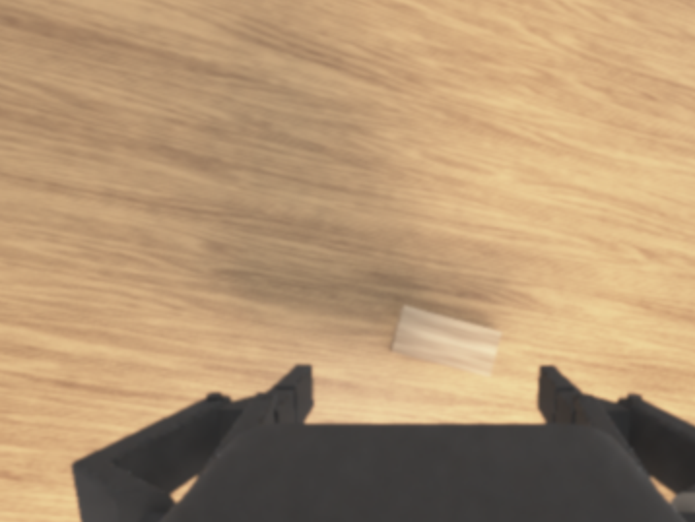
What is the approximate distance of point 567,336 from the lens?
0.892 feet

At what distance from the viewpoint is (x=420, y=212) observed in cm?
28.2

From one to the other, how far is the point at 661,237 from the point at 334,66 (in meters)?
0.25

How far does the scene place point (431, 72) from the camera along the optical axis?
0.29 m

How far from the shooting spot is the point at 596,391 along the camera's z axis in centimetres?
26.8

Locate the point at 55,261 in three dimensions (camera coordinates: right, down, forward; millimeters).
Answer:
(-155, 3, 280)

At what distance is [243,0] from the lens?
0.30 m

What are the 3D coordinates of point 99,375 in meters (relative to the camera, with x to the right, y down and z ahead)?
(-0.133, 0.067, 0.273)

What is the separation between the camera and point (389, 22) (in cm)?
29.5

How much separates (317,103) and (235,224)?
89 mm

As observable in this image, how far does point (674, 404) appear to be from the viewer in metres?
0.27

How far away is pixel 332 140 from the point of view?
0.29 metres
